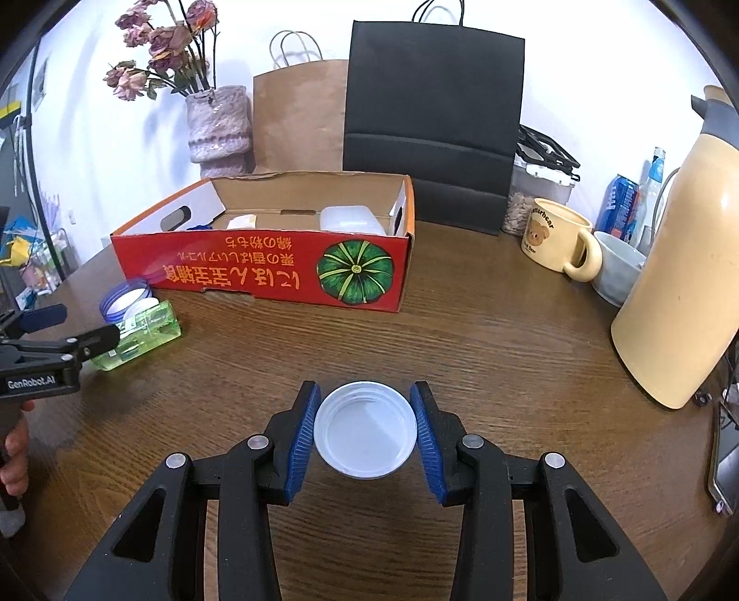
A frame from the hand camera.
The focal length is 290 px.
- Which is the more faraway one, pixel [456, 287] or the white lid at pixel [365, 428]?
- pixel [456, 287]
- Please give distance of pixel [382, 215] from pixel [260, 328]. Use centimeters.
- 26.5 cm
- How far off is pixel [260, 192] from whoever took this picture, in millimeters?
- 395 mm
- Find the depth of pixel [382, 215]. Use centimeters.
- 39.9 cm
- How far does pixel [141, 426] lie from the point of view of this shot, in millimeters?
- 135 mm
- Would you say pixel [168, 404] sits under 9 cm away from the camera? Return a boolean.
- false
